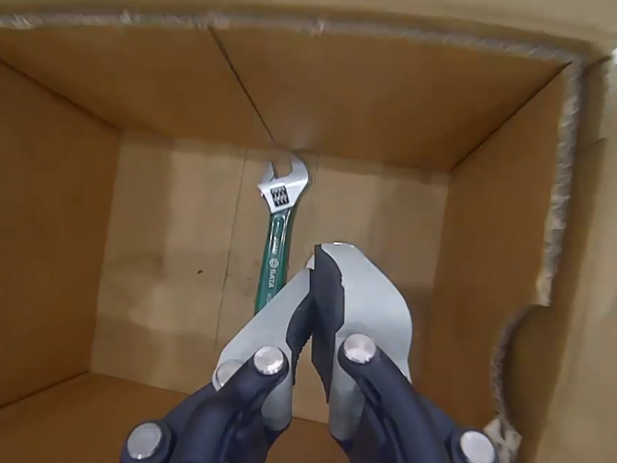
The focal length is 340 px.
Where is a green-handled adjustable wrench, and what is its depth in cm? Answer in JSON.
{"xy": [282, 194], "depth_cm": 27.7}
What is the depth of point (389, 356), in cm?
8.5
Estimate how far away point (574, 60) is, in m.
0.113
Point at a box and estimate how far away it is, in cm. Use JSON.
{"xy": [85, 140], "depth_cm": 26.0}
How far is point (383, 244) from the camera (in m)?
0.281
